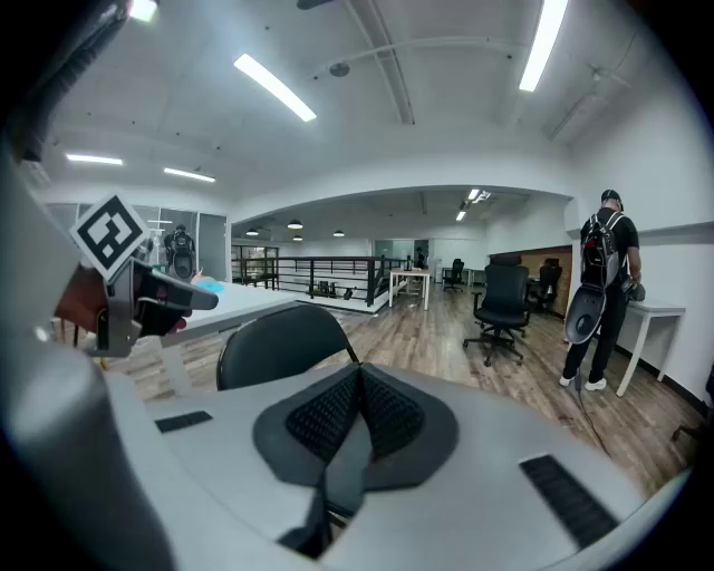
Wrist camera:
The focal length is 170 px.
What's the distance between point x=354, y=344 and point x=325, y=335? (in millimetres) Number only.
1434

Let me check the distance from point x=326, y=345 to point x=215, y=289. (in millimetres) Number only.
755

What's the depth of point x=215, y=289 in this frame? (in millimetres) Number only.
781

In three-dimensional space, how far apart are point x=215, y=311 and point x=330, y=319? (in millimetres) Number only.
412

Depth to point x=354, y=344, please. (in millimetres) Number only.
1855

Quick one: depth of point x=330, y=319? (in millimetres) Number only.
569

